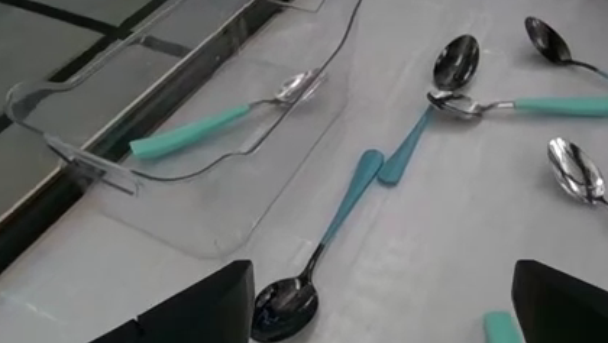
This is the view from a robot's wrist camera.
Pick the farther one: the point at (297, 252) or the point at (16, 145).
The point at (16, 145)
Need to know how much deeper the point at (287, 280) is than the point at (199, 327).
Approx. 25.7 centimetres
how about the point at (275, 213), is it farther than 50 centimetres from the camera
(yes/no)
No
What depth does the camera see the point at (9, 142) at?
Approx. 172.8 centimetres
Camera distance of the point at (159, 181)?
Approx. 28.8 centimetres
